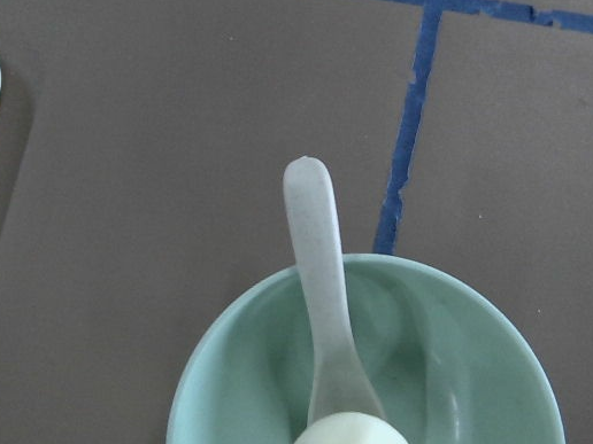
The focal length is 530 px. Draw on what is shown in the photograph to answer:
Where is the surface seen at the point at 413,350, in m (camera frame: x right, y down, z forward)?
(0.050, 0.055, 0.225)

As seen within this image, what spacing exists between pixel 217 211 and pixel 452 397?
13.6 cm

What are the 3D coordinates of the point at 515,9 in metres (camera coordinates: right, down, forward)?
(0.110, -0.107, 0.267)

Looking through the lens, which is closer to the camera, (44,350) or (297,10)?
(44,350)

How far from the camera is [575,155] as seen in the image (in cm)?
24.8

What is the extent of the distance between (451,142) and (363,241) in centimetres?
6.4

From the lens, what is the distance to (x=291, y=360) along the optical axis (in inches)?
8.91

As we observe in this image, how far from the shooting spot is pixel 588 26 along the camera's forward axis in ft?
0.856

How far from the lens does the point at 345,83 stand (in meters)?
0.267

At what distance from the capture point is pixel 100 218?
26.5cm

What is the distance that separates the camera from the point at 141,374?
246 mm

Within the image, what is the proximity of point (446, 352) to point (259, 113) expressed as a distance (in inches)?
5.71

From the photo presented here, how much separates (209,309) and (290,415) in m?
0.062

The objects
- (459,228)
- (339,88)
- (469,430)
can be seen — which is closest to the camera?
(469,430)

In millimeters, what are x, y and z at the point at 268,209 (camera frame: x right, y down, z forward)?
(-13, -6, 257)

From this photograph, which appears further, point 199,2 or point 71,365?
point 199,2

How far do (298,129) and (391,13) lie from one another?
0.077m

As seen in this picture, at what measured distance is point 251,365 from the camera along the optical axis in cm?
22.1

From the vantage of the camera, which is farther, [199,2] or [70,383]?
[199,2]

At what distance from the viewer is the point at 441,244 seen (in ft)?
0.805

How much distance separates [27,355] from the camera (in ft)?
0.832

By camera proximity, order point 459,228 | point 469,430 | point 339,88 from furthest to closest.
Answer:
point 339,88 > point 459,228 > point 469,430

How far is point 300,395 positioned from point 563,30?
0.217 metres
